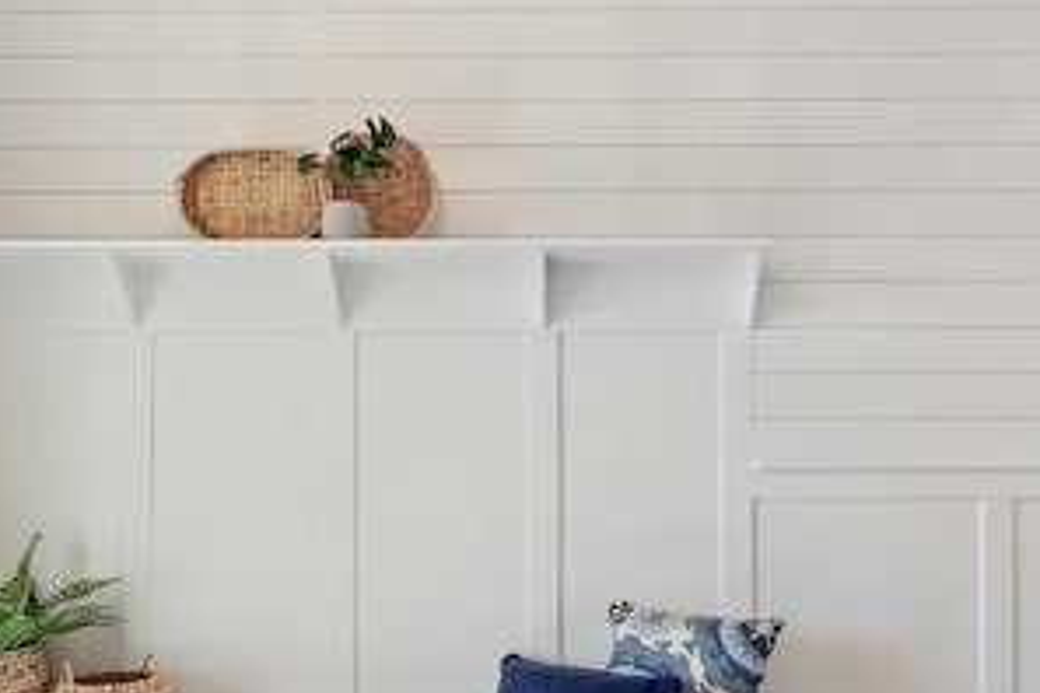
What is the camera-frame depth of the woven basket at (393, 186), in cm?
315.4
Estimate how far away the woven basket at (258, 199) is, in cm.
312.9
